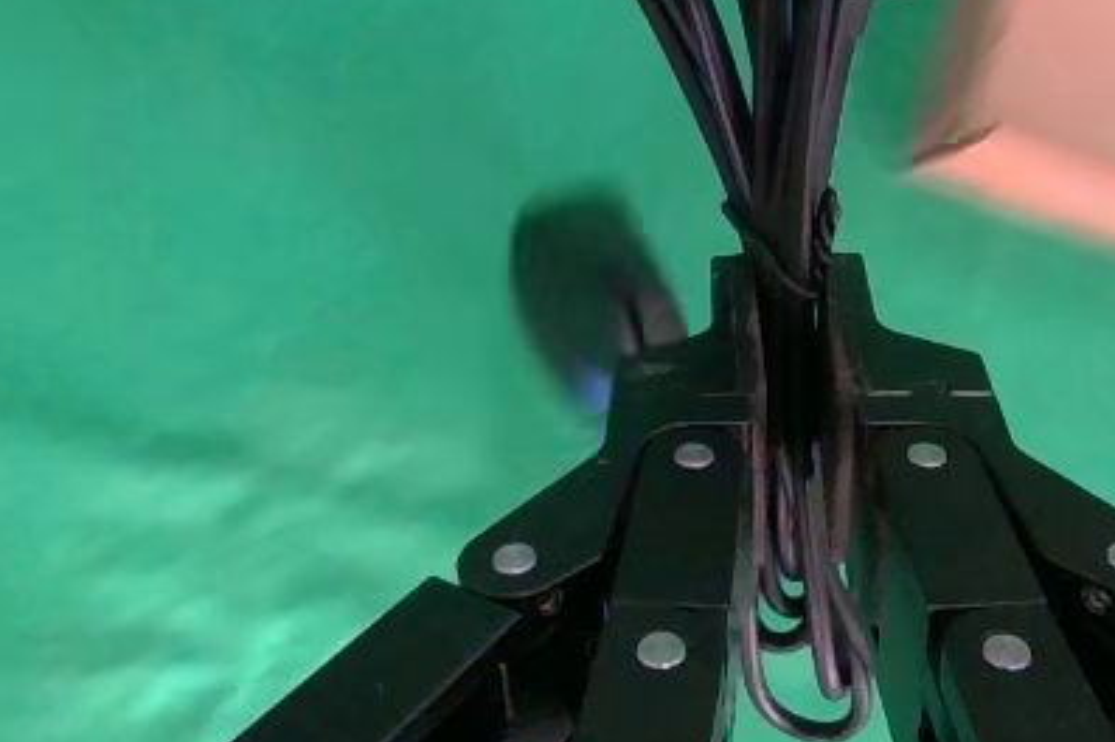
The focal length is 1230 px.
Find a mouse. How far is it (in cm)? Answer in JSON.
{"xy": [582, 293], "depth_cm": 36.2}
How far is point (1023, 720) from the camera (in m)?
0.082
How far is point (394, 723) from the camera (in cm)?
8.3
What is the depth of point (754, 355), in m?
0.137
